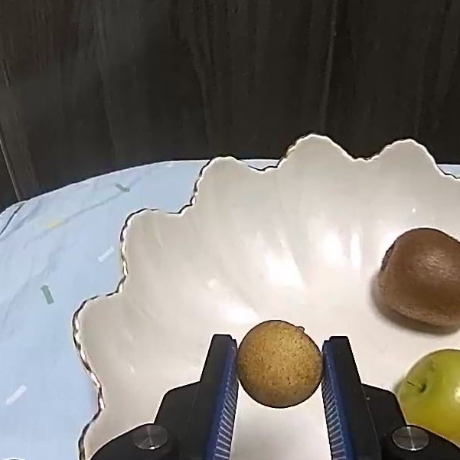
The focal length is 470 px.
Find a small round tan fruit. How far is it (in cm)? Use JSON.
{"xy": [279, 363], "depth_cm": 10.6}
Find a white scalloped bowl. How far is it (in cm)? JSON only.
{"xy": [285, 231], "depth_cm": 28.1}
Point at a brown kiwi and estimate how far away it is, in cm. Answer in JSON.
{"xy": [432, 277], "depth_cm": 23.6}
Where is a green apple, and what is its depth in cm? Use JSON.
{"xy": [450, 396], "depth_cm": 18.6}
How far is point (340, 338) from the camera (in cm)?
11.5
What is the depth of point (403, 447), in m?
0.073
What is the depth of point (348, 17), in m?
0.566
